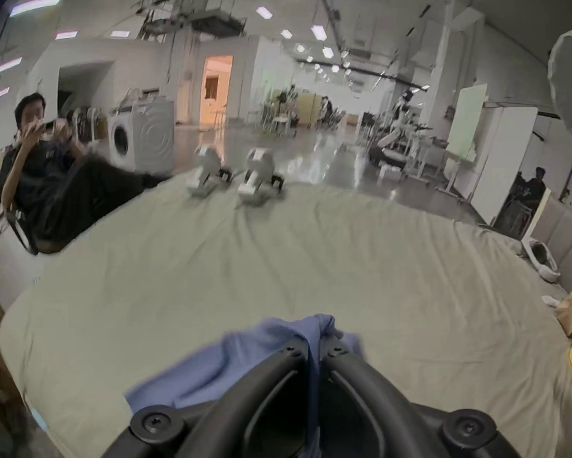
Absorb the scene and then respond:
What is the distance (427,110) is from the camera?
4.391 m

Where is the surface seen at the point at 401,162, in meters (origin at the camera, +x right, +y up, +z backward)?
(2.004, 1.222, -3.410)

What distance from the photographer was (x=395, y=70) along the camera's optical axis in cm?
514.5

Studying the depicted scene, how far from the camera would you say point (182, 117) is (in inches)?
242.06

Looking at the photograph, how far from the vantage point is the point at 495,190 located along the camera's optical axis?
2.007 meters

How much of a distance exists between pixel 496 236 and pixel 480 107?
127.78 inches

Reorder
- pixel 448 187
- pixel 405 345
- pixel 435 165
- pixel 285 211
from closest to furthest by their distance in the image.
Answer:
1. pixel 405 345
2. pixel 285 211
3. pixel 448 187
4. pixel 435 165

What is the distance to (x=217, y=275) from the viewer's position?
0.451 meters

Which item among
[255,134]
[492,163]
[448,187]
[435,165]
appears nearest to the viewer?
[492,163]

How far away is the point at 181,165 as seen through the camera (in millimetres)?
2679

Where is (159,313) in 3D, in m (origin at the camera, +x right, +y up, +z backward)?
(-0.239, -0.150, -0.347)

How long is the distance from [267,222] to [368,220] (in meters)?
0.363

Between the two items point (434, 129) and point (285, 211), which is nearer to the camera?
point (285, 211)

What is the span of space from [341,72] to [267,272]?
749.4 cm

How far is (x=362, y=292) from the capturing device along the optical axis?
442 mm

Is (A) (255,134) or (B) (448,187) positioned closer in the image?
(B) (448,187)

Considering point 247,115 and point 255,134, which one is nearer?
point 255,134

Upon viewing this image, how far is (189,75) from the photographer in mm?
5600

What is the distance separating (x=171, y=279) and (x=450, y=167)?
16.712ft

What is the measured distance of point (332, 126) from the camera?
632.3 centimetres

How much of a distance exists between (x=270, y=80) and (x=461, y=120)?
5.528m

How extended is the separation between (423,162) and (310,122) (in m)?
3.945

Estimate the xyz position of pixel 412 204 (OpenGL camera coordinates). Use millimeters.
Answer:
(1546, 328, -2406)
